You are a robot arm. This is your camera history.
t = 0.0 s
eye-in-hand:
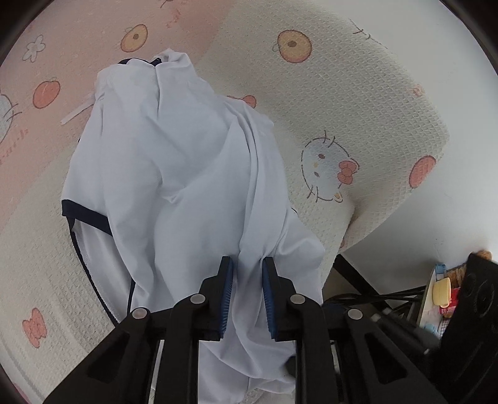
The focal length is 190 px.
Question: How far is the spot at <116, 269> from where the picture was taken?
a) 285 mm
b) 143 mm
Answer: b)

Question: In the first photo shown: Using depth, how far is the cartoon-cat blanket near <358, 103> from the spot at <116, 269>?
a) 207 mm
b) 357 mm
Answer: b)

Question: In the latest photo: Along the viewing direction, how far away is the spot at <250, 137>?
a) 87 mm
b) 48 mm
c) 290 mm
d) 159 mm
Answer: d)

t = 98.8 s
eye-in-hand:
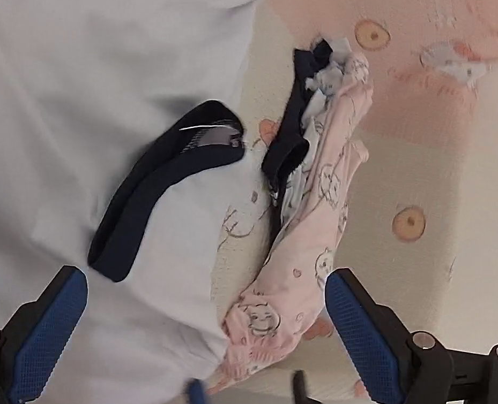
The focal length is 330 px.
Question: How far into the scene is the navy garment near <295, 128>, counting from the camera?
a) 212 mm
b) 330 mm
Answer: b)

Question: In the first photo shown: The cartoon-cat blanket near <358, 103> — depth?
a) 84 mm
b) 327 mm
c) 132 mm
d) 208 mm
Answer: d)

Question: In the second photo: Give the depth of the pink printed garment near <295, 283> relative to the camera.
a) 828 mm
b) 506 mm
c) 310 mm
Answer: c)

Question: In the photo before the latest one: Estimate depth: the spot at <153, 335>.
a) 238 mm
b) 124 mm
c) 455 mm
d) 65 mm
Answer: d)

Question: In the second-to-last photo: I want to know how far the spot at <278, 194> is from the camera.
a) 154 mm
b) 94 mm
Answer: a)

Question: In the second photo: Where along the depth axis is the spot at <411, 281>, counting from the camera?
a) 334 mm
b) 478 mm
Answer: b)

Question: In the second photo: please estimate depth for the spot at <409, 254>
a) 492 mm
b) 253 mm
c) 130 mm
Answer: a)

